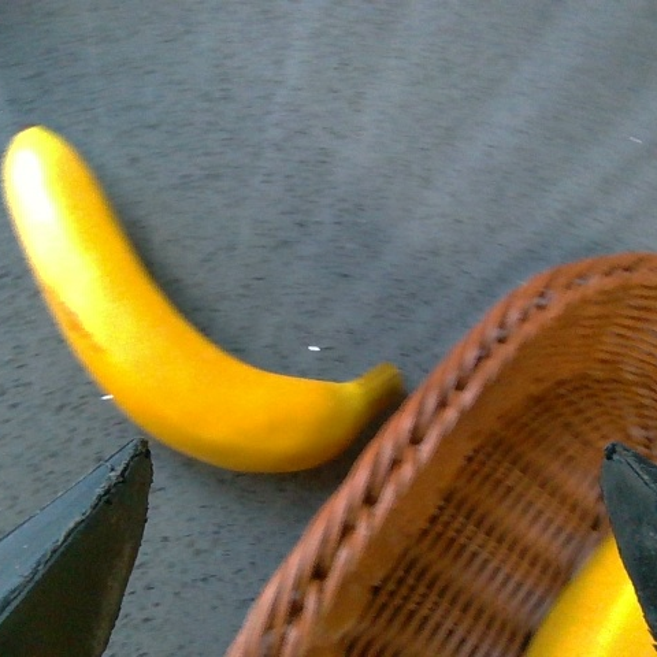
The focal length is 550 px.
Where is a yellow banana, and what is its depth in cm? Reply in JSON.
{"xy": [223, 411], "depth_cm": 18.7}
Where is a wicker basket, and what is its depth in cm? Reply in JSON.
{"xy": [466, 513], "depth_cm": 21.9}
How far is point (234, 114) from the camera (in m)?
0.27
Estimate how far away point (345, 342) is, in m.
0.24
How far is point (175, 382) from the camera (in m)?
0.18
